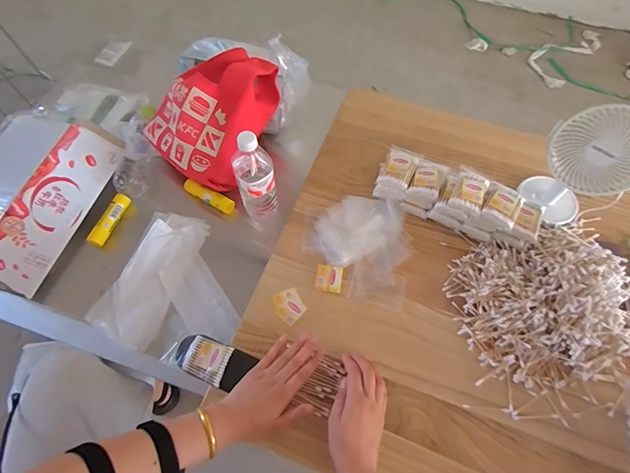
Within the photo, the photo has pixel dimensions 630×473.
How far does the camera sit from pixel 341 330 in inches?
22.54

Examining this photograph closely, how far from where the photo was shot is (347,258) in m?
0.622

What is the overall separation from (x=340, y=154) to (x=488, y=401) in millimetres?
531

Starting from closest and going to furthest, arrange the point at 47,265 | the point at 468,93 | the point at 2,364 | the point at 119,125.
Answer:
1. the point at 47,265
2. the point at 119,125
3. the point at 2,364
4. the point at 468,93

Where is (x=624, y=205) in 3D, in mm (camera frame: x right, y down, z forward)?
(625, -63, 691)

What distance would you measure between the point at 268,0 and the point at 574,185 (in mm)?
1776

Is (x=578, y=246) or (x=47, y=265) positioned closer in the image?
(x=578, y=246)

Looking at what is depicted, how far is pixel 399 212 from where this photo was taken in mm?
669

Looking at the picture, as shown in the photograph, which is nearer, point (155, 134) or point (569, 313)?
point (569, 313)

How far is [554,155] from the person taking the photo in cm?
57.9

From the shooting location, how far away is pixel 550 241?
62.8cm

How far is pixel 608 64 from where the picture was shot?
5.397 feet

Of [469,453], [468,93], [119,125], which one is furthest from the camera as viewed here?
[468,93]

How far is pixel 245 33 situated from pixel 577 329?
1767 millimetres

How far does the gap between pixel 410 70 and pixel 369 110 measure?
1046 millimetres

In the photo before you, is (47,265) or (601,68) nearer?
(47,265)

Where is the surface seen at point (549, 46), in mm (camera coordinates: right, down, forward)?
(1174, -952, 1714)

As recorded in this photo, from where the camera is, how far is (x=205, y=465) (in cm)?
92.7

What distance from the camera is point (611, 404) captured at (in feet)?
1.723

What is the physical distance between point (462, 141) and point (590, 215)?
289mm

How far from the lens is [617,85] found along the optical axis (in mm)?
1625

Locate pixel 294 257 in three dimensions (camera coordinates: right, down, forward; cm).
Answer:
(-3.7, 3.8, 63.0)

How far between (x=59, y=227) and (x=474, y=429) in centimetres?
80.9
